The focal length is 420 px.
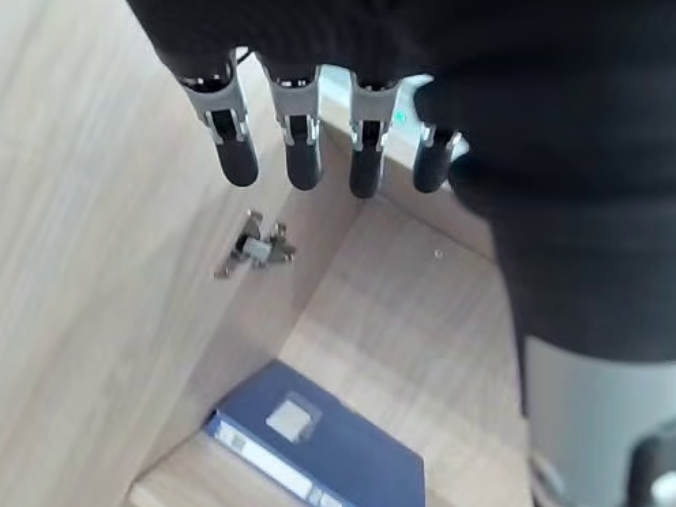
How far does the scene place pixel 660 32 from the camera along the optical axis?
0.047m

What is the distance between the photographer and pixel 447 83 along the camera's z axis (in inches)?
2.58

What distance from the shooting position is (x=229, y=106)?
0.144m

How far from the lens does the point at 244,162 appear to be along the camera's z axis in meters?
0.175

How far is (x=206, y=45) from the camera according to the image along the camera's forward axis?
8.9cm

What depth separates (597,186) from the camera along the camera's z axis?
5.5 centimetres

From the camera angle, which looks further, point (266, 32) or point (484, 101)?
point (266, 32)

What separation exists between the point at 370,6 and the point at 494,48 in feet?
0.076

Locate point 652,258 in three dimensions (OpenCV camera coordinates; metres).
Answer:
(0.040, 0.001, 0.056)

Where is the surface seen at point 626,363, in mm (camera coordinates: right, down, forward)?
(41, 16, 63)

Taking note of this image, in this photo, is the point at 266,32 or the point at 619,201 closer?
the point at 619,201

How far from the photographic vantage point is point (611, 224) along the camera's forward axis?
2.21 inches

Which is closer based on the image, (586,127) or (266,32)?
(586,127)

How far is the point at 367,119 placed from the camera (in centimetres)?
17.7

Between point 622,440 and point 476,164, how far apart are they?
0.048 m

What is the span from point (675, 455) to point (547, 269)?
0.117ft

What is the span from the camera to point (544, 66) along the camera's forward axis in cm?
5.3

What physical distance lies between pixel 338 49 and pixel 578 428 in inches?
3.12

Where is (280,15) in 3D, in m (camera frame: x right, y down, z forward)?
(-0.010, -0.042, 0.078)
